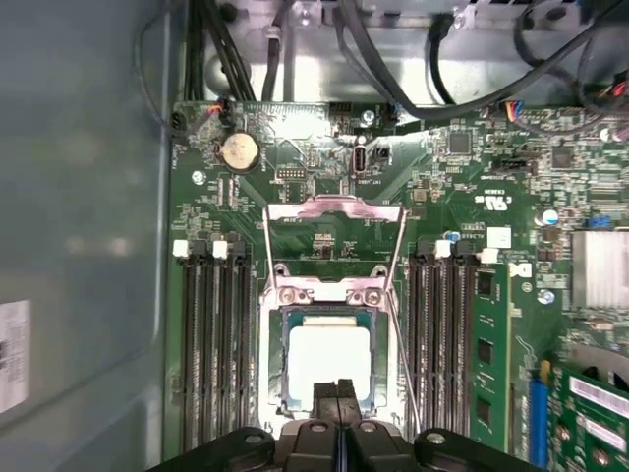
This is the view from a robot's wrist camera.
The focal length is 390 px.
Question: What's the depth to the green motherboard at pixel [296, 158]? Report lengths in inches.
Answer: 9

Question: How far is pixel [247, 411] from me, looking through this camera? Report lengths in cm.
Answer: 21

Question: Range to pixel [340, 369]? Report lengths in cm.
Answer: 21

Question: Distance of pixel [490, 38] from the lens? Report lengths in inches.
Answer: 9

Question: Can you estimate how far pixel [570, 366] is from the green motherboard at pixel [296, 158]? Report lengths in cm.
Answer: 18

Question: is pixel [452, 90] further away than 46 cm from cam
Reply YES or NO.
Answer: NO

